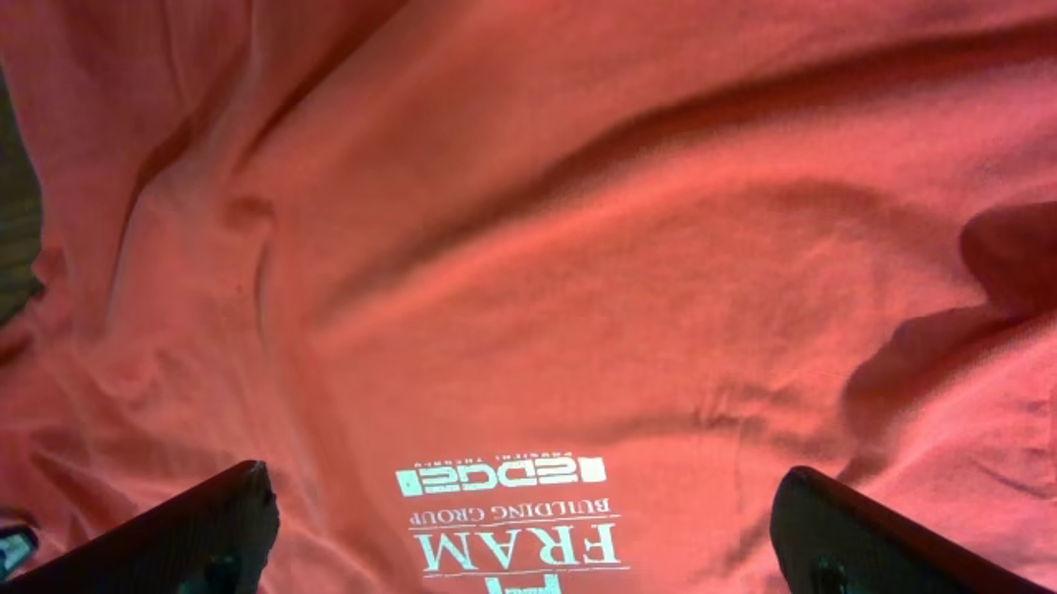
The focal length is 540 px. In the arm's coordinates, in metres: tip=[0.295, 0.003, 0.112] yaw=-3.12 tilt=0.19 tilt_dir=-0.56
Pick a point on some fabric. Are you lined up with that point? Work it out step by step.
Fabric: at (530, 263)
Spot straight below the gripper: (575, 284)
Gap right in the image ≈ -0.018 m
Gap up in the image ≈ 0.007 m
Image right, in the arm's axes = (cos(yaw), sin(yaw)) = (cos(-3.12), sin(-3.12)) = (-1.000, -0.022)
Image up, in the arm's axes = (-sin(yaw), cos(yaw)) = (0.022, -1.000)
Move = gap right × image right + gap up × image up = -0.018 × (-1.000, -0.022) + 0.007 × (0.022, -1.000) = (0.018, -0.007) m
Target = tip + move = (0.295, 0.003) + (0.018, -0.007) = (0.313, -0.004) m
Distance to move = √(0.018² + (-0.007)²) = 0.019 m
Lined up (within 0.02 m)? 0.019 < 0.02, so yes
